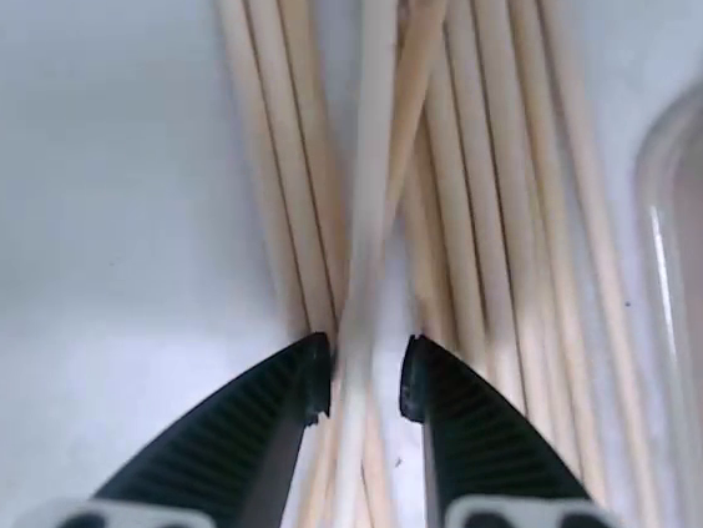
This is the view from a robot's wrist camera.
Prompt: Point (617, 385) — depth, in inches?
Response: 6

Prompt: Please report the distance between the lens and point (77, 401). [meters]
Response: 0.13

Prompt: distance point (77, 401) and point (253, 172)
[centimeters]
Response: 7

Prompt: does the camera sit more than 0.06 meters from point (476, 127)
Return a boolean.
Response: true

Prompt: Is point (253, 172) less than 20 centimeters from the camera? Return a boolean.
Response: true

